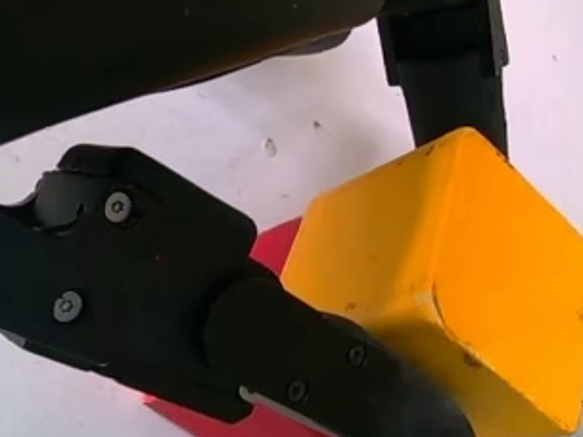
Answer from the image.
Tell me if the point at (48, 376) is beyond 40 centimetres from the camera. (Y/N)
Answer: N
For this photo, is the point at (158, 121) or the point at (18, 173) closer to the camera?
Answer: The point at (18, 173) is in front.
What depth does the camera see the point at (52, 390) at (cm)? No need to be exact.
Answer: 18 centimetres.
